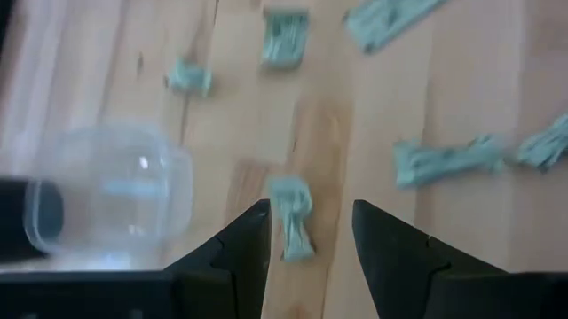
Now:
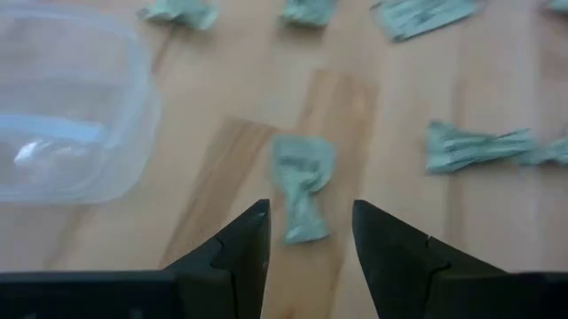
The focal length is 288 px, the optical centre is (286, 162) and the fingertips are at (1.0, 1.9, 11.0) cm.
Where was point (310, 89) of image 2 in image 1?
[293, 123]
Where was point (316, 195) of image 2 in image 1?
[304, 220]
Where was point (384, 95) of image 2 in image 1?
[357, 114]
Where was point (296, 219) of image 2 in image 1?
[290, 242]
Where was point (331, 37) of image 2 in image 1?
[307, 66]
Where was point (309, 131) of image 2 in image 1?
[295, 163]
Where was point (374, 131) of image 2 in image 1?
[349, 154]
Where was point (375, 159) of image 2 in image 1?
[352, 179]
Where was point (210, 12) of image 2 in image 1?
[206, 76]
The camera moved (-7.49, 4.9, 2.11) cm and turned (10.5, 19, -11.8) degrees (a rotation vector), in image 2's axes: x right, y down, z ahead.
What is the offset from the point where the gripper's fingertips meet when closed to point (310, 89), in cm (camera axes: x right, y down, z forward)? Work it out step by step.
Same point in image 1: (293, 123)
Lens distortion: small
With the camera's turn undone = (293, 123) rotated by (-10.5, -19, 11.8) degrees = (198, 168)
Shift in x = 198 − 310 = -112 px
Pixels from centre = 198 − 286 = -88 px
Depth = (focal length × move right − pixels from centre × move ahead) / shift = (288 × (-7.49) − (-88) × 2.11) / (-112) = (-2157.12 − (-185.68)) / (-112) = -1971.44 / (-112) = 17.6 cm
Right of the camera = (x − centre x) × depth / focal length = (310 − 286) × 17.6 / 288 = 1.5 cm
Down from the camera = (y − centre y) × depth / focal length = (89 − 162) × 17.6 / 288 = -4.5 cm
Offset = (right, down, depth) − fingertips = (1.5, -4.5, 17.6) − (1.0, 1.9, 11.0) = (0.5, -6.4, 6.6) cm
Is that point where the fingertips would close? no
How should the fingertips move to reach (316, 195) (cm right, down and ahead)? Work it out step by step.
Same point in image 1: (304, 220)
Lens distortion: small
With the camera's turn undone = (304, 220) rotated by (-10.5, -19, 11.8) degrees = (185, 274)
Shift in x = 185 − 316 = -131 px
Pixels from centre = 185 − 286 = -101 px
Depth = (focal length × move right − pixels from centre × move ahead) / shift = (288 × (-7.49) − (-101) × 2.11) / (-131) = (-2157.12 − (-213.11)) / (-131) = -1944.01 / (-131) = 14.8 cm
Right of the camera = (x − centre x) × depth / focal length = (316 − 286) × 14.8 / 288 = 1.5 cm
Down from the camera = (y − centre y) × depth / focal length = (195 − 162) × 14.8 / 288 = 1.7 cm
Offset = (right, down, depth) − fingertips = (1.5, 1.7, 14.8) − (1.0, 1.9, 11.0) = (0.5, -0.2, 3.8) cm
Is that point where the fingertips would close? no
